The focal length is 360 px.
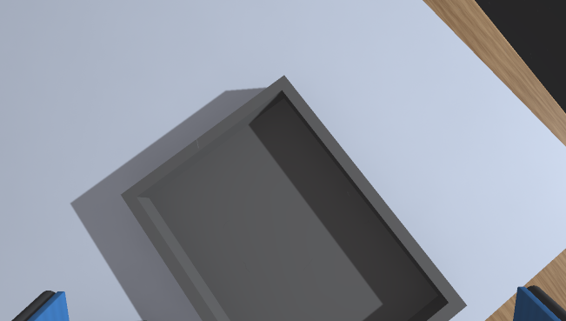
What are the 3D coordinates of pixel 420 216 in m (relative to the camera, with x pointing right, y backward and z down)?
(0.081, -0.211, 0.032)

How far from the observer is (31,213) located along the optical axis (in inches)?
9.06

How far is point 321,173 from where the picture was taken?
8.51 inches

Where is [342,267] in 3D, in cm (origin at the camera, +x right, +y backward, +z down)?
(3.4, -20.8, 6.0)

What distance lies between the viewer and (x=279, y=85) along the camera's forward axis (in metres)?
0.209

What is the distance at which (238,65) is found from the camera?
23.2cm

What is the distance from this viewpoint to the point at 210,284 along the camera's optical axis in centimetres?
21.3

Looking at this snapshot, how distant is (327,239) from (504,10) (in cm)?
102.5

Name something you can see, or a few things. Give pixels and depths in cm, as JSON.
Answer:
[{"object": "tray", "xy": [289, 239], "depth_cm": 21.3}]

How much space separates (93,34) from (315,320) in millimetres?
227

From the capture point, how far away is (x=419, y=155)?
21.6 centimetres

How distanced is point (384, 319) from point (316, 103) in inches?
5.12

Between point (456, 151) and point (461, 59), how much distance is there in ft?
0.193

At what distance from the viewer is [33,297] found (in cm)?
22.3

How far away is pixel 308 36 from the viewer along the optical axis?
0.759 feet
